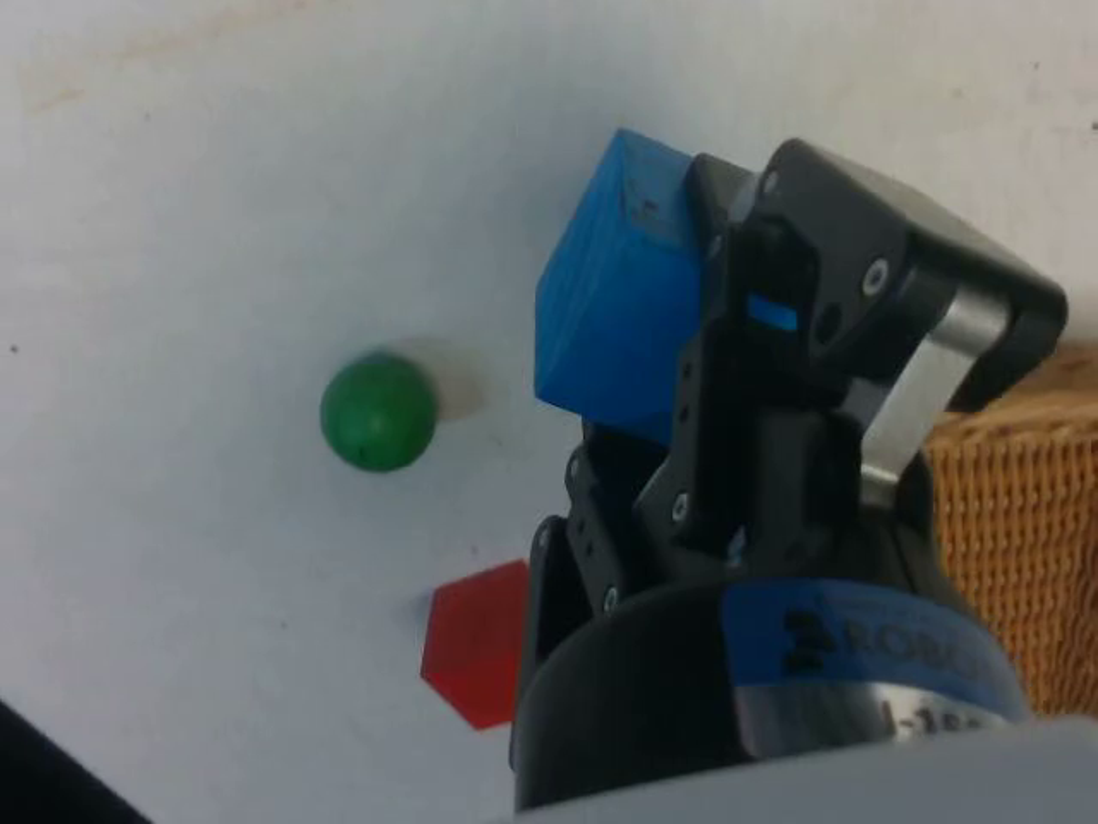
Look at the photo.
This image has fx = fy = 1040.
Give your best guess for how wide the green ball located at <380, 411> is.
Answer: About 4.1 centimeters across.
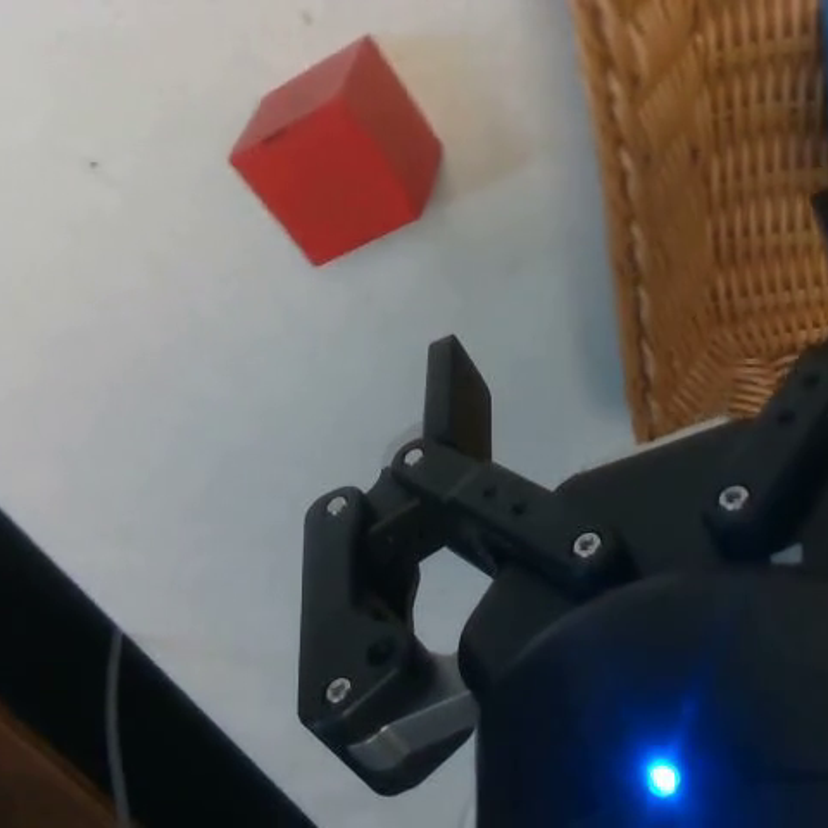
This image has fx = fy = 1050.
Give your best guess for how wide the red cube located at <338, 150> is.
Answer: About 6.6 centimeters across.
